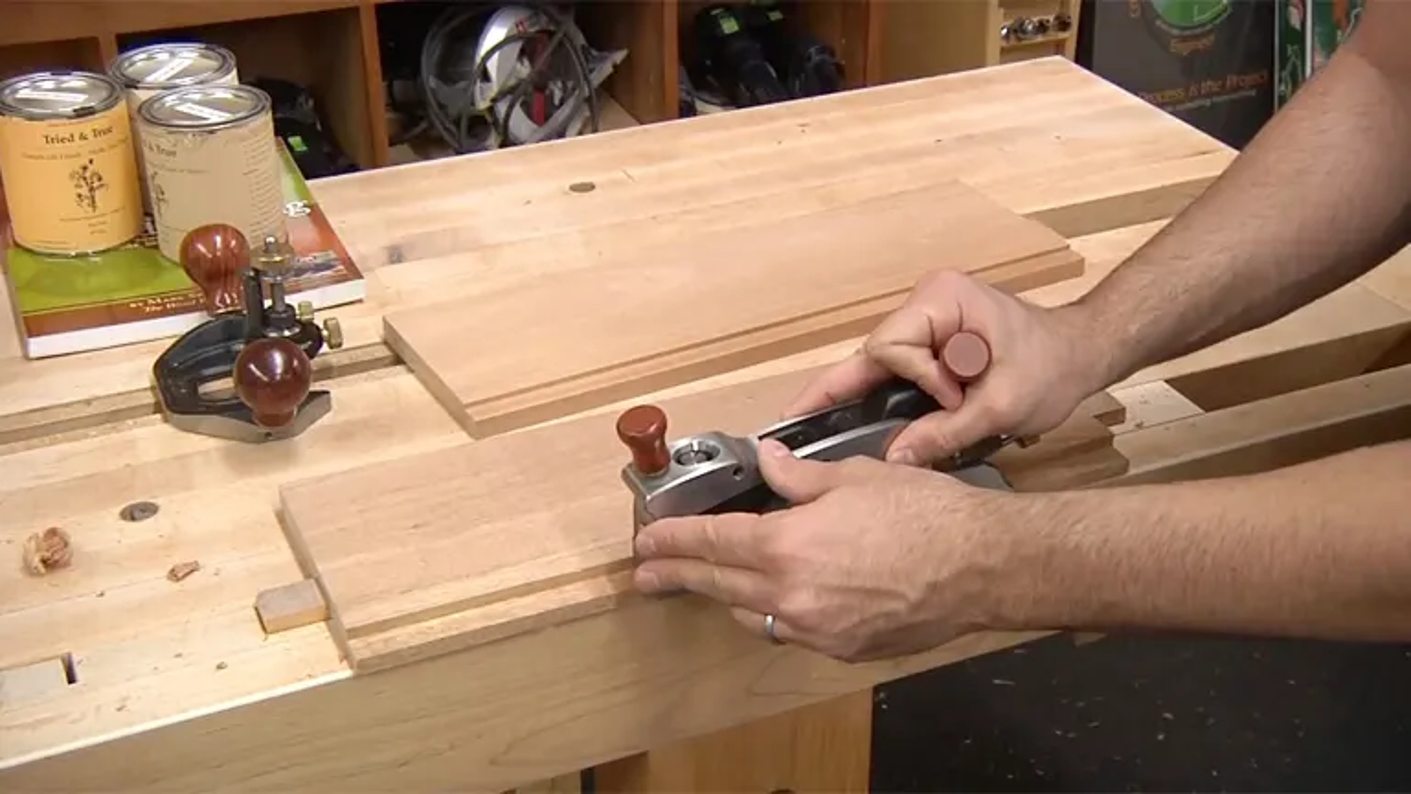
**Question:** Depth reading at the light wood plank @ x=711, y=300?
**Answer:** It's about 1.48 meters away.

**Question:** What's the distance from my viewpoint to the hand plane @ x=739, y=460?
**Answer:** Its depth is about 1.26 meters.

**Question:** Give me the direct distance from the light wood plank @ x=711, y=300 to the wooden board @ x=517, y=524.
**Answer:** About 0.25 meters apart.

